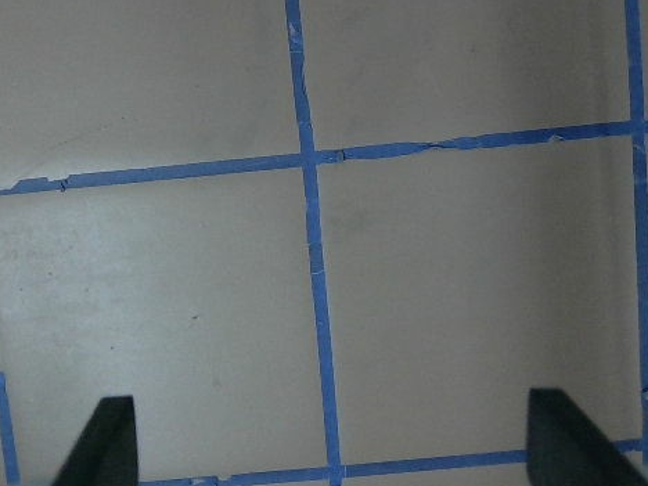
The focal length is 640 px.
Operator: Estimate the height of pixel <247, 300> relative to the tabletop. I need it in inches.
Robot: 0.0 in
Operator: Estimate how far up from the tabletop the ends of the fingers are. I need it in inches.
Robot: 12.3 in
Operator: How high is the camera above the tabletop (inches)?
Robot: 18.4 in
